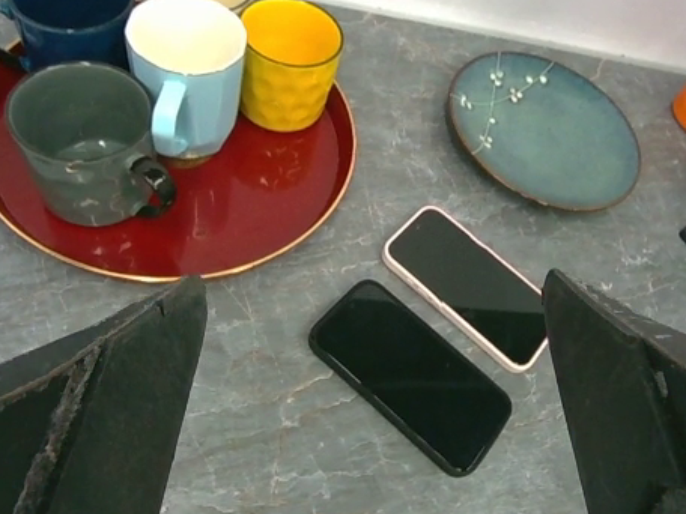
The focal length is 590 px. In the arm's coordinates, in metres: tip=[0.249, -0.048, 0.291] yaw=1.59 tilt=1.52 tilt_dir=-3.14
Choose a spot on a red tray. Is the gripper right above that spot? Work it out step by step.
Red tray: at (250, 203)
Where the gripper would land: (267, 502)
Offset right in the image ~ -0.039 m
Offset up in the image ~ 0.220 m
Image right, in the arm's axes = (cos(yaw), sin(yaw)) = (cos(1.59), sin(1.59)) = (-0.019, 1.000)
Image up, in the arm's axes = (-sin(yaw), cos(yaw)) = (-1.000, -0.019)
Move = offset right * image right + offset up * image up = -0.039 * (-0.019, 1.000) + 0.220 * (-1.000, -0.019) = (-0.219, -0.043) m
Goal = tip + move = (0.249, -0.048) + (-0.219, -0.043) = (0.030, -0.091) m
Length of the move = sqrt((-0.219)**2 + (-0.043)**2) = 0.223 m
Lined up (within 0.02 m)? 0.223 >= 0.02, so no
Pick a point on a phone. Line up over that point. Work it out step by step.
Phone: at (452, 411)
Where the gripper would land: (267, 502)
Offset right in the image ~ 0.123 m
Offset up in the image ~ 0.064 m
Image right, in the arm's axes = (cos(yaw), sin(yaw)) = (cos(1.59), sin(1.59)) = (-0.019, 1.000)
Image up, in the arm's axes = (-sin(yaw), cos(yaw)) = (-1.000, -0.019)
Move = offset right * image right + offset up * image up = 0.123 * (-0.019, 1.000) + 0.064 * (-1.000, -0.019) = (-0.066, 0.122) m
Goal = tip + move = (0.249, -0.048) + (-0.066, 0.122) = (0.183, 0.074) m
Length of the move = sqrt((-0.066)**2 + 0.122**2) = 0.139 m
Lined up already (within 0.02 m)? 0.139 >= 0.02, so no
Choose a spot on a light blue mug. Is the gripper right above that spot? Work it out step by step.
Light blue mug: at (184, 38)
Where the gripper would land: (267, 502)
Offset right in the image ~ -0.101 m
Offset up in the image ~ 0.272 m
Image right, in the arm's axes = (cos(yaw), sin(yaw)) = (cos(1.59), sin(1.59)) = (-0.019, 1.000)
Image up, in the arm's axes = (-sin(yaw), cos(yaw)) = (-1.000, -0.019)
Move = offset right * image right + offset up * image up = -0.101 * (-0.019, 1.000) + 0.272 * (-1.000, -0.019) = (-0.270, -0.106) m
Goal = tip + move = (0.249, -0.048) + (-0.270, -0.106) = (-0.021, -0.154) m
Length of the move = sqrt((-0.270)**2 + (-0.106)**2) = 0.290 m
Lined up (within 0.02 m)? 0.290 >= 0.02, so no
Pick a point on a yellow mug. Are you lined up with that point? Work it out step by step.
Yellow mug: at (294, 38)
Where the gripper would land: (267, 502)
Offset right in the image ~ -0.024 m (measured parallel to the ground, though from here the point appears right of the landing spot)
Offset up in the image ~ 0.360 m
Image right, in the arm's axes = (cos(yaw), sin(yaw)) = (cos(1.59), sin(1.59)) = (-0.019, 1.000)
Image up, in the arm's axes = (-sin(yaw), cos(yaw)) = (-1.000, -0.019)
Move = offset right * image right + offset up * image up = -0.024 * (-0.019, 1.000) + 0.360 * (-1.000, -0.019) = (-0.360, -0.031) m
Goal = tip + move = (0.249, -0.048) + (-0.360, -0.031) = (-0.111, -0.079) m
Length of the move = sqrt((-0.360)**2 + (-0.031)**2) = 0.361 m
Lined up (within 0.02 m)? 0.361 >= 0.02, so no
